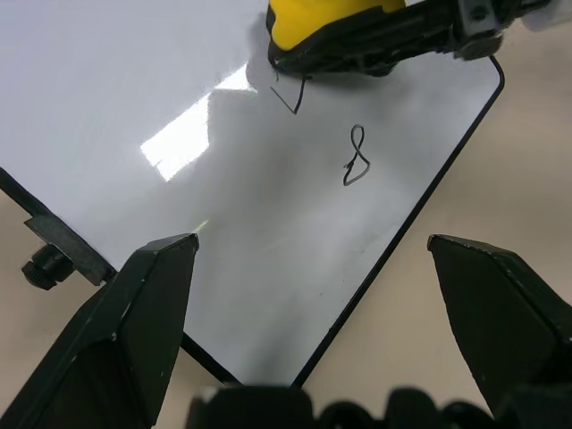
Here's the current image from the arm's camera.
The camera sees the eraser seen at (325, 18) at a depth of 6.1 in.
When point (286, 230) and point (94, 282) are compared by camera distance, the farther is point (286, 230).
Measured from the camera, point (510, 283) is 2.8 in away.
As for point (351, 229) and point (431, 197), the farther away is point (431, 197).
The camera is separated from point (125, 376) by 2.4 in.
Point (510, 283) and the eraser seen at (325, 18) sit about 5.3 in from each other.
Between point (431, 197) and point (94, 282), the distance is 7.2 in.
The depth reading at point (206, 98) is 6.3 in.
